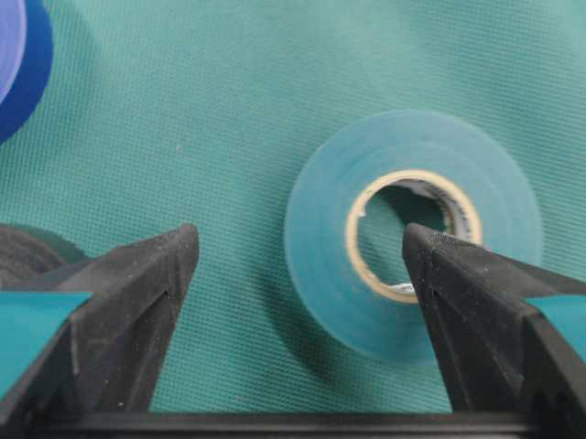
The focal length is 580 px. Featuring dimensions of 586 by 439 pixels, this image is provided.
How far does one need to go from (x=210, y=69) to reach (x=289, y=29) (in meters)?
0.028

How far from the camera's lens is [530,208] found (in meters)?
0.162

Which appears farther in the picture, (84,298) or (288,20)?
(288,20)

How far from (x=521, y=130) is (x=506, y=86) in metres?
0.015

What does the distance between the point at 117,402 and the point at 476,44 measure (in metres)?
0.147

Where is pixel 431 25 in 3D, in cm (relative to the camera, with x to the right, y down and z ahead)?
(4.7, -6.1, 18.5)

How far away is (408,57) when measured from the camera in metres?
0.184

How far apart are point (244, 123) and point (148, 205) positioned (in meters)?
0.040

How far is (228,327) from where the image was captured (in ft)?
0.589

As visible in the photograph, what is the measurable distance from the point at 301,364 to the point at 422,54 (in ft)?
0.342

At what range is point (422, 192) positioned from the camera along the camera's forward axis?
0.584 ft

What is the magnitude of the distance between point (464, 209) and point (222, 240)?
0.238 feet

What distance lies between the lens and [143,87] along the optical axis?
0.605ft

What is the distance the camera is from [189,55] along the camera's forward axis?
0.185 m

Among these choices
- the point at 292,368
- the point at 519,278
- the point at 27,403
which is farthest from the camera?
the point at 292,368

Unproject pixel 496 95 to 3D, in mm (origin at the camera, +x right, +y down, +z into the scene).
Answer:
(67, -38, 183)

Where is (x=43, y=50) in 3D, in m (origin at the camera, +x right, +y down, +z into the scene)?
(-0.073, -0.050, 0.177)

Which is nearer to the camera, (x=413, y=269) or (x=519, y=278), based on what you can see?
(x=519, y=278)

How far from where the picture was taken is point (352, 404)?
0.583 ft

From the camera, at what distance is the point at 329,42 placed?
0.185m

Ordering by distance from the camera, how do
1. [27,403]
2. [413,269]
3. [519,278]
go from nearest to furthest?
[27,403]
[519,278]
[413,269]

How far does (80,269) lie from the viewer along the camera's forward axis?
11.9 cm

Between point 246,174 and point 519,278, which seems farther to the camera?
point 246,174
